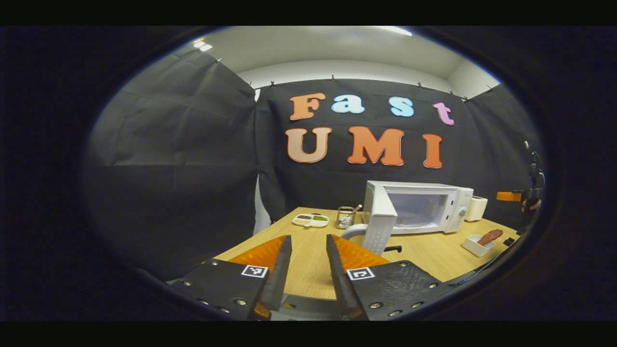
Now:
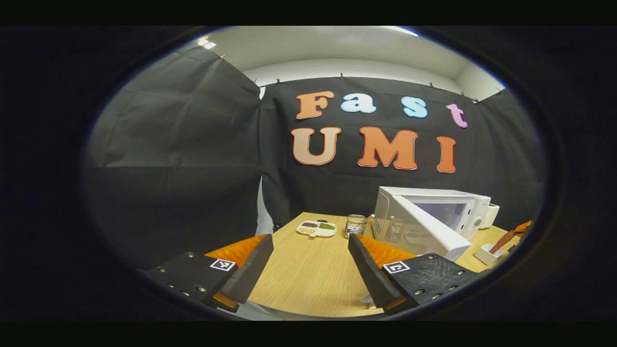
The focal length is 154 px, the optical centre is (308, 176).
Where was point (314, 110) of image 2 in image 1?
[306, 111]
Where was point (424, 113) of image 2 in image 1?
[411, 113]
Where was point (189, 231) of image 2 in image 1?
[192, 226]
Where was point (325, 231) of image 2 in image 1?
[318, 222]
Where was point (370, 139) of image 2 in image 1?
[359, 137]
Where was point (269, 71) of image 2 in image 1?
[262, 73]
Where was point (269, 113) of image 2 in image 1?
[264, 114]
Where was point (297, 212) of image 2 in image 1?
[292, 206]
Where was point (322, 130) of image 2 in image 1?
[314, 130]
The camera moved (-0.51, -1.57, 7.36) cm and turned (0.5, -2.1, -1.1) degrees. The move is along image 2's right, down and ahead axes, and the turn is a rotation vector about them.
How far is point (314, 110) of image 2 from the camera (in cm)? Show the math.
Match in image 1: (306, 111)
Lens distortion: too large to triangulate
Depth by eye ≈ 97.2 cm
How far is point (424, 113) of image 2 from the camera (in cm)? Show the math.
Match in image 1: (411, 113)
Lens distortion: too large to triangulate
Depth by eye ≈ 74.3 cm
